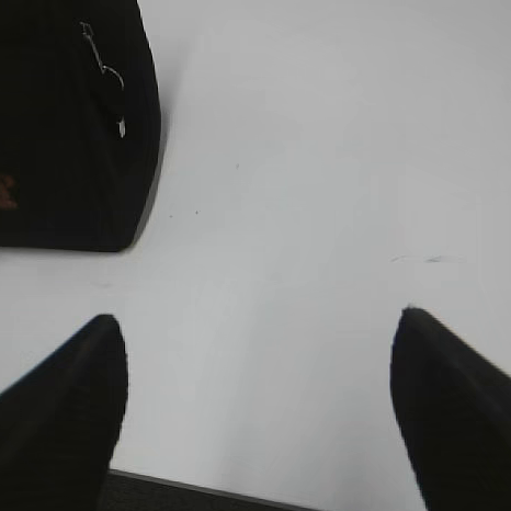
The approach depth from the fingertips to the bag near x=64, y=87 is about 199 mm.
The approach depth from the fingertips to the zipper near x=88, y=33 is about 224 mm.
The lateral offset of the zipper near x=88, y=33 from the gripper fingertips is 92 mm to the left.
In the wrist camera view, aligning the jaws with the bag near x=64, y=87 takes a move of 101 mm to the left and 30 mm up.
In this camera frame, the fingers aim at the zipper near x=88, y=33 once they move up.
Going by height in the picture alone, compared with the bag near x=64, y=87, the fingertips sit lower.
